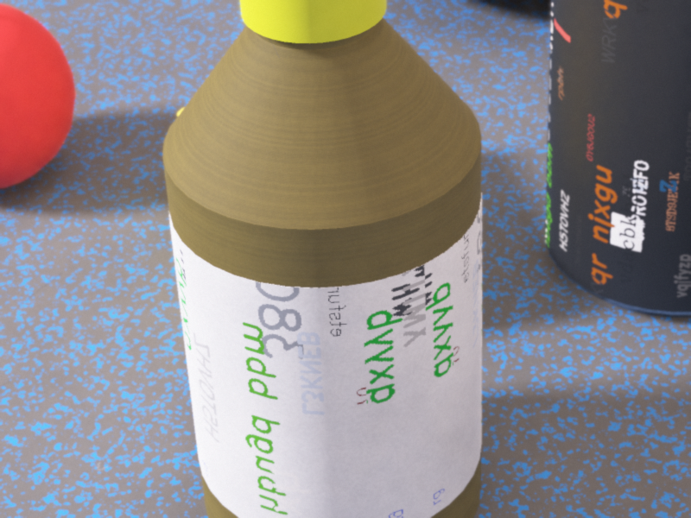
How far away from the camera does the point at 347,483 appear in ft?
1.295

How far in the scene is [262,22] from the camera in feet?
1.162

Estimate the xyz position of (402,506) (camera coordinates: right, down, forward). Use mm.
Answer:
(13, 56, 403)

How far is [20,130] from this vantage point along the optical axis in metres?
0.532

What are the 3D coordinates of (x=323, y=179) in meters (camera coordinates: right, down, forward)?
(-0.004, -0.016, 0.355)

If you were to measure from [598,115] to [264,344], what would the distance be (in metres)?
0.133

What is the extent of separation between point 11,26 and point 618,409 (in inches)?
8.58

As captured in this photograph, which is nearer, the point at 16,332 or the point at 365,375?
the point at 365,375

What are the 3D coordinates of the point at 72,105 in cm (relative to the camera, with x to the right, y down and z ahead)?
(-8.5, -4.8, 55.2)

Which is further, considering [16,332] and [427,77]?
[16,332]

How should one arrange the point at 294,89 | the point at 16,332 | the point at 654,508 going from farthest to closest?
the point at 16,332, the point at 654,508, the point at 294,89

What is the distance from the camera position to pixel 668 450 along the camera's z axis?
1.470 feet

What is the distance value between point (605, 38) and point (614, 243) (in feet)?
0.202

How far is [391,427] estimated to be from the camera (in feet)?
1.275

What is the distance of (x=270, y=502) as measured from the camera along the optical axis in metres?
0.403

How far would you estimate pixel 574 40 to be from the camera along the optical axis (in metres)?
0.459

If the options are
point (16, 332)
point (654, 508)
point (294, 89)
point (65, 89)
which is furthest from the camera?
point (65, 89)

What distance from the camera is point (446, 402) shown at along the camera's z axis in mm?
395

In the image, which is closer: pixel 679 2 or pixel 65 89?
pixel 679 2

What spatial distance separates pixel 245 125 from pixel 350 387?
62 mm

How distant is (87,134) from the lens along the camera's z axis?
23.11 inches

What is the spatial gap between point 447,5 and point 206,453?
0.283 meters

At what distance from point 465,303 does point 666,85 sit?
0.318 ft
